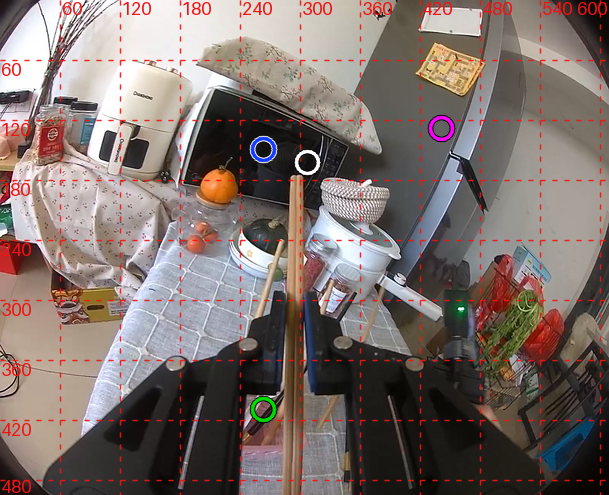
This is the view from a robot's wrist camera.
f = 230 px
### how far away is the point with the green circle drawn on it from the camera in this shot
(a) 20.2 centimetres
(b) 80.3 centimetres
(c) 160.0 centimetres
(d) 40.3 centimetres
(a)

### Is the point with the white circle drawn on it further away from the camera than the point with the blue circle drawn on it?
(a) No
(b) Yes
(b)

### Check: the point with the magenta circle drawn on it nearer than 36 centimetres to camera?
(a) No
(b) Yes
(a)

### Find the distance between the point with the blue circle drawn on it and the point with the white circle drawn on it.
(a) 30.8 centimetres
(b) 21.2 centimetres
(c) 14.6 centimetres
(c)

